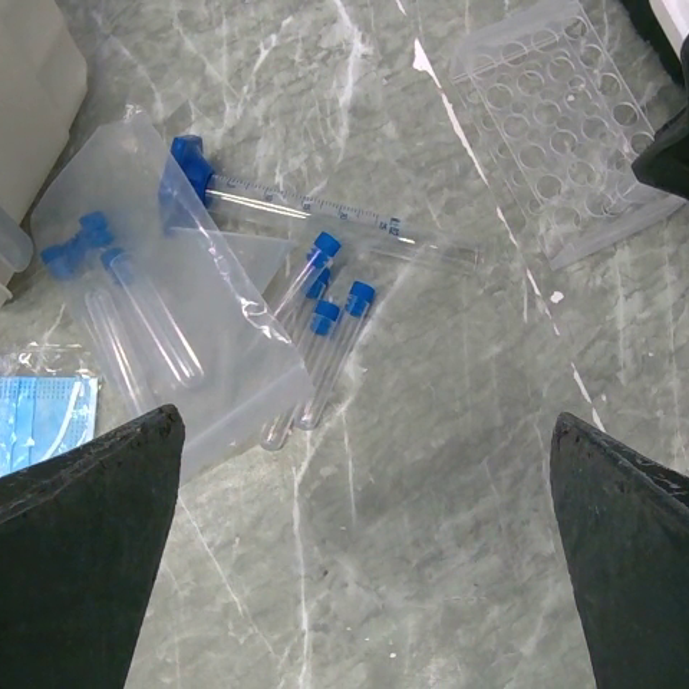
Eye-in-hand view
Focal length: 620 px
To line the gripper up with the blue cap at 361,294, it needs to move 0.012 m to the left.
Ignoring sideways offset, the blue cap at 361,294 is ahead of the fingertips along the gripper's axis by 0.152 m.
